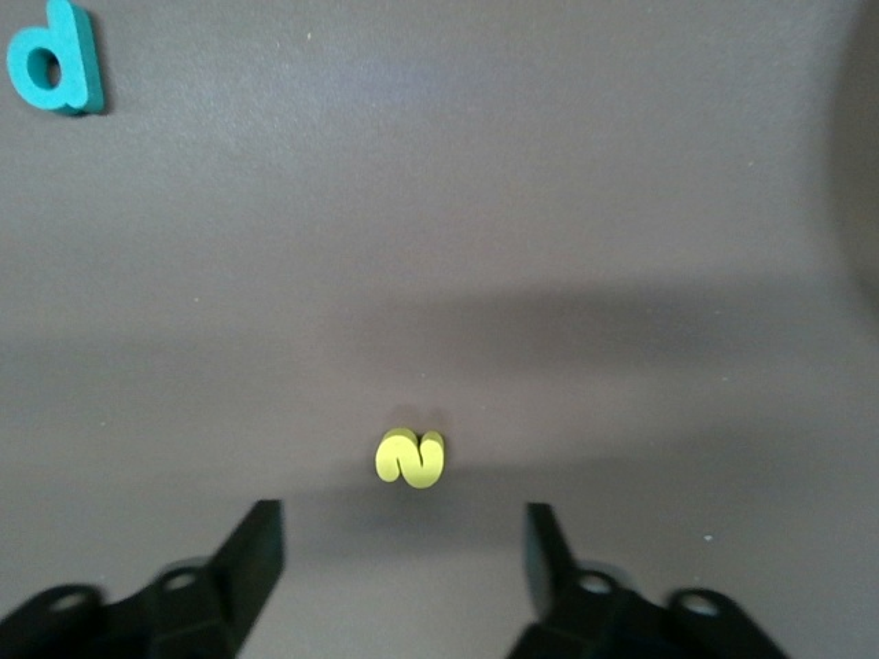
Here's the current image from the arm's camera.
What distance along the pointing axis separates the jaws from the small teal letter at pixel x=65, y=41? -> 2.0 cm in the pointing direction.
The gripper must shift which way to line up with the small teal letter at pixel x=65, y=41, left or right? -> Left, that's it.
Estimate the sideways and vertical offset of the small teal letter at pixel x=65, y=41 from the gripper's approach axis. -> Move the gripper 10.8 cm left and 15.0 cm up.
